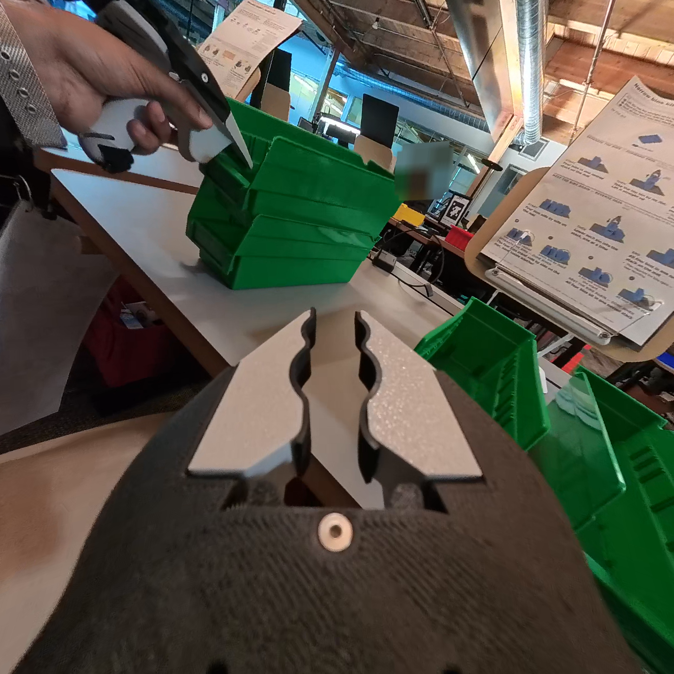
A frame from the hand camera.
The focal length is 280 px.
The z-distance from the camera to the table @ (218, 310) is 30.8 centimeters.
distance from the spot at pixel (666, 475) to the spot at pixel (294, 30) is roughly 140.3 centimeters
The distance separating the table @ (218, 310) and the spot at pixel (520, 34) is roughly 464.2 centimeters.
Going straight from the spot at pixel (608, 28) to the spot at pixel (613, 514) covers 505.3 centimeters.
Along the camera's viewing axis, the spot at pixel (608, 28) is 297.3 centimeters out.
